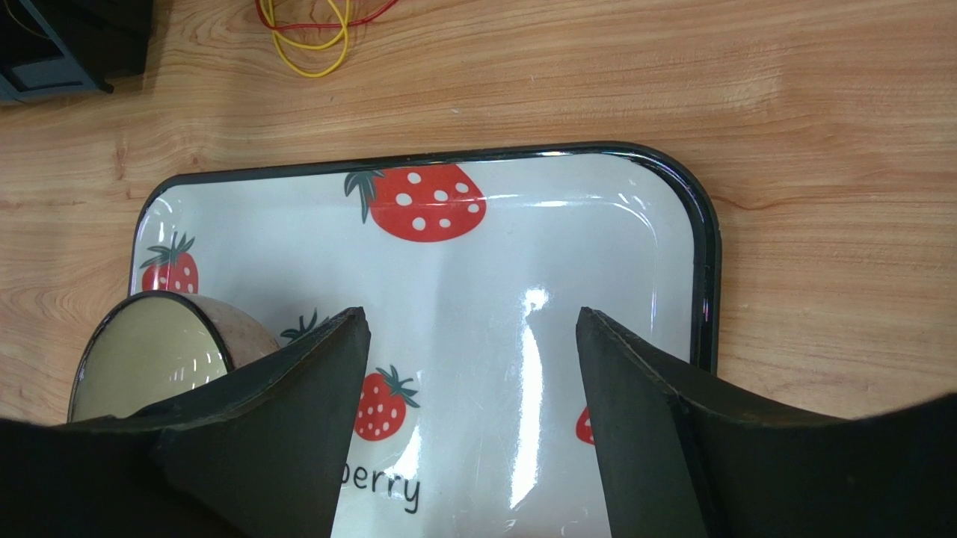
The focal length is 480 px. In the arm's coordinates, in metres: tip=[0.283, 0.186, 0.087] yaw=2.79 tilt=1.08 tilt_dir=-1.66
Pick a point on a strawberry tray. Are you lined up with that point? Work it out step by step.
Strawberry tray: pixel (705, 247)
Spot straight below the gripper: (541, 325)
Offset right in the image ≈ 0.067 m
Offset up in the image ≈ 0.027 m
Image right, in the arm's axes = (cos(yaw), sin(yaw)) = (cos(2.79), sin(2.79)) = (-0.939, 0.344)
Image up, in the arm's axes = (-sin(yaw), cos(yaw)) = (-0.344, -0.939)
Move = offset right · image right + offset up · image up = 0.067 · (-0.939, 0.344) + 0.027 · (-0.344, -0.939) = (-0.072, -0.002) m
New position = tip + move = (0.283, 0.186) + (-0.072, -0.002) = (0.211, 0.184) m
Length of the move = √((-0.072)² + (-0.002)²) = 0.072 m
Lined up (within 0.02 m)? 0.072 ≥ 0.02, so no
